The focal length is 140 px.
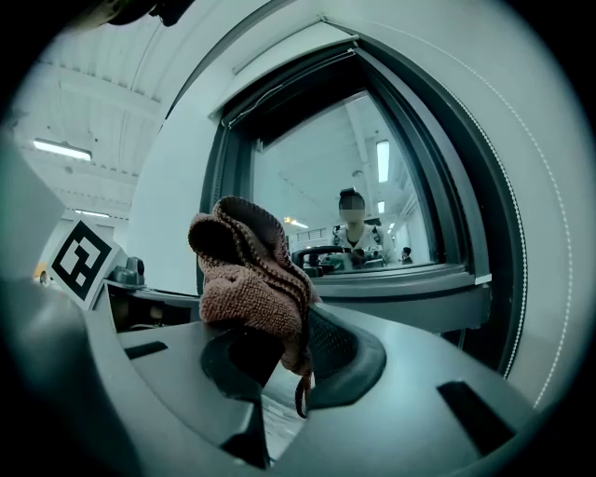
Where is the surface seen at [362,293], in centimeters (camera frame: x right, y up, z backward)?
(11.1, -10.1, -22.3)

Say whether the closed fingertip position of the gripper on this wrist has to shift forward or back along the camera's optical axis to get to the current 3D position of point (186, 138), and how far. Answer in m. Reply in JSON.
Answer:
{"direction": "forward", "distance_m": 0.313}

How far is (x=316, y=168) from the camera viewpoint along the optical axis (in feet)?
8.520

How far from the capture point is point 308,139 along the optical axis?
6.256 ft

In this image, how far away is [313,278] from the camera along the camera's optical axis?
0.992 ft

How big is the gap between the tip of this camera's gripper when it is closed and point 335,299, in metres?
0.173

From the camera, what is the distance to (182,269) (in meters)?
0.386

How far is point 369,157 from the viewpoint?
221.9cm

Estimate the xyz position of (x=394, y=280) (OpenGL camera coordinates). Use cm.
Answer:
(16.5, -7.8, -21.0)

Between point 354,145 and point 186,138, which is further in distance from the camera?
point 354,145

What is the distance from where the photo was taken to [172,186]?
38.2 centimetres

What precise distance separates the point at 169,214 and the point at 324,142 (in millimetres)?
2286

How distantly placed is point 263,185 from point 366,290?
2.572 ft

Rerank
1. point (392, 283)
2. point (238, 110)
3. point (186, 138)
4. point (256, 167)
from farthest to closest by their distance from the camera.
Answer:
1. point (256, 167)
2. point (238, 110)
3. point (186, 138)
4. point (392, 283)

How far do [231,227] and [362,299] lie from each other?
24.2 cm

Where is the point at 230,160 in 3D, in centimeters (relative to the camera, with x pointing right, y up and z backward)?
(-31.9, 35.1, -57.1)

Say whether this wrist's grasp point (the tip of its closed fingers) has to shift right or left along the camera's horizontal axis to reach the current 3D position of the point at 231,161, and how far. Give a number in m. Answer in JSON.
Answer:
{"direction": "left", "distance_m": 0.310}

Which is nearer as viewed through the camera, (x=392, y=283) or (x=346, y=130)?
(x=392, y=283)

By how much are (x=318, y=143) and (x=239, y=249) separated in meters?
2.446

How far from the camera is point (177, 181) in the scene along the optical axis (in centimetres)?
39.6

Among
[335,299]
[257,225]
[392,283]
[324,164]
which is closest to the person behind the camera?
[257,225]

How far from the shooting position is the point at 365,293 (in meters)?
0.221

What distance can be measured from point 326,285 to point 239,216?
22.9 centimetres

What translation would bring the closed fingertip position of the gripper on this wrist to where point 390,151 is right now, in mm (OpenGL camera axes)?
(1428, 1367, -1651)

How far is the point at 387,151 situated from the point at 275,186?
1.881 meters

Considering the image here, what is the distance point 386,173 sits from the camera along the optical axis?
7.349ft
